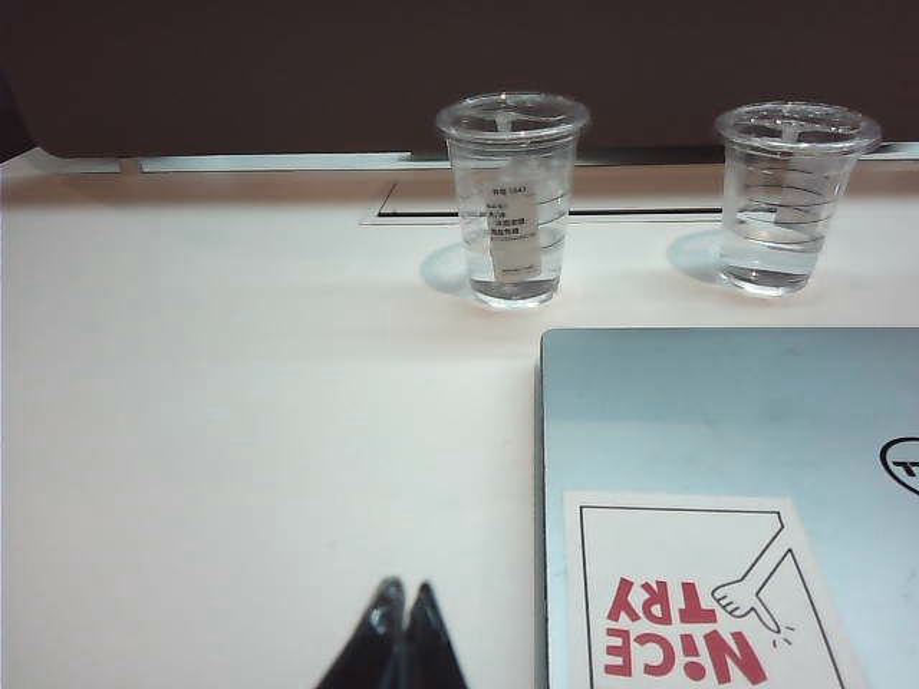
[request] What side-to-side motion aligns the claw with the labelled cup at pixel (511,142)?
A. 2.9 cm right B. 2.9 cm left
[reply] A. 2.9 cm right
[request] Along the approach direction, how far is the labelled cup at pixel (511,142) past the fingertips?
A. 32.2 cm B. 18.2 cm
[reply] A. 32.2 cm
